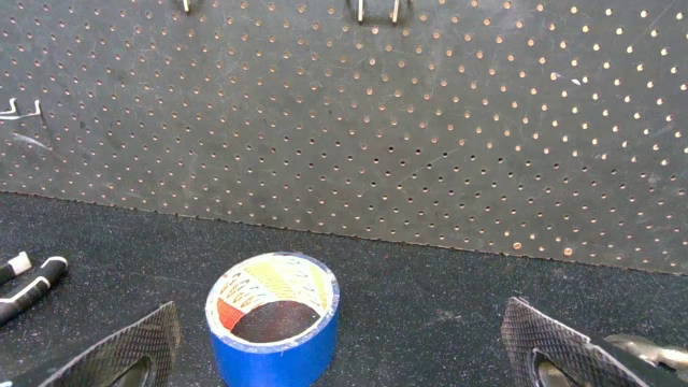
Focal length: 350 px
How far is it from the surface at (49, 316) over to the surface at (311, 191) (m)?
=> 0.241 m
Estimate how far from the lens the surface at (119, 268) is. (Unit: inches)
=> 12.9 in
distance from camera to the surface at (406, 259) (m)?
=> 0.358 m
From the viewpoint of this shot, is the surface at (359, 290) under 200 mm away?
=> no
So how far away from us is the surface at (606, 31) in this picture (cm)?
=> 26.9 cm
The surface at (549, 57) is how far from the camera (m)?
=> 0.282 m
